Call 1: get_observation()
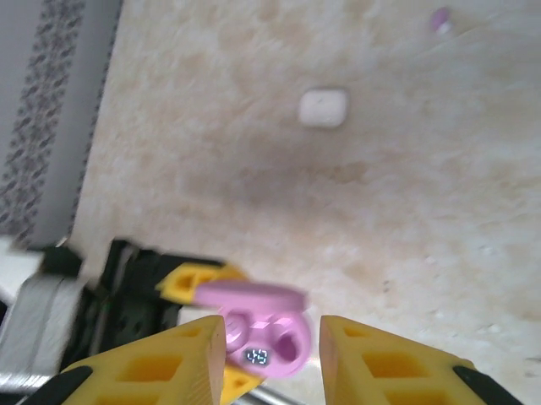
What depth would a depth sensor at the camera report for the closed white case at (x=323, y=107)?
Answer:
0.400 metres.
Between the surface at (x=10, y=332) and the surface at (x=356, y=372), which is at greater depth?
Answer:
The surface at (x=10, y=332).
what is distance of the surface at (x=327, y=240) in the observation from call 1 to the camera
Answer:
0.397 metres.
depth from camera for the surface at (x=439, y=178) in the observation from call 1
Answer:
0.349 metres.
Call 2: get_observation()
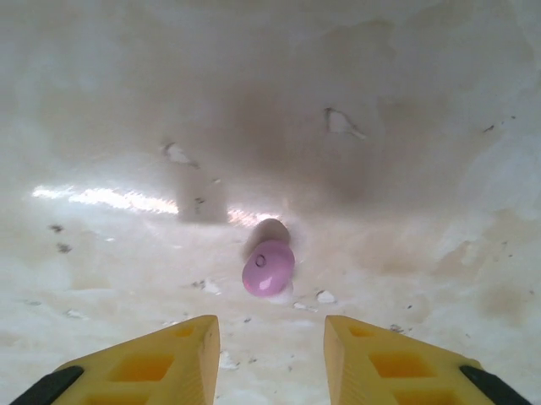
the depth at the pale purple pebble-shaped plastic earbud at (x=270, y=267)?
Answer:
0.112 metres.
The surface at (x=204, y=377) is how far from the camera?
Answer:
0.075 metres.
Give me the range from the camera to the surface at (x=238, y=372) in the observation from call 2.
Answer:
0.155 metres.
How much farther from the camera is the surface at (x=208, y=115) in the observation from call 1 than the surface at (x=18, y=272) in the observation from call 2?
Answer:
0.390 metres.
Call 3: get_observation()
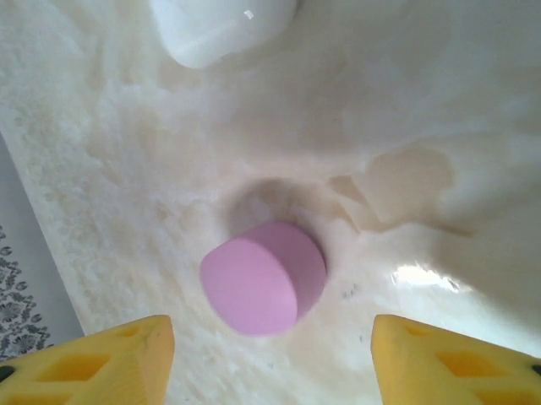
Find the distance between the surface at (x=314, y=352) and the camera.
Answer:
0.155 metres.
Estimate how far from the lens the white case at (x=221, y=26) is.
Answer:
0.103 metres.
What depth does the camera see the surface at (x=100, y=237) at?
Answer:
0.305 metres.
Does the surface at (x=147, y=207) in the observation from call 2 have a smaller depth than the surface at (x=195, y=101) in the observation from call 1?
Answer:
Yep.
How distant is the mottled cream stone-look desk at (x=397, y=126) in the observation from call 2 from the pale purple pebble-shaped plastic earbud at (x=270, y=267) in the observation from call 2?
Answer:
0.063 metres.
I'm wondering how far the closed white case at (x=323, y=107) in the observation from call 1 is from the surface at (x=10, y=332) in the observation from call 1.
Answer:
0.360 metres.
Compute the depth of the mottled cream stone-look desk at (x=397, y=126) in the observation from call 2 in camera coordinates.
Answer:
0.107 metres.
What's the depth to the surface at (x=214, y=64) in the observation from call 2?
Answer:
0.094 metres.
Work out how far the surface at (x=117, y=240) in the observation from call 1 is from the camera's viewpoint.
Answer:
0.210 metres.
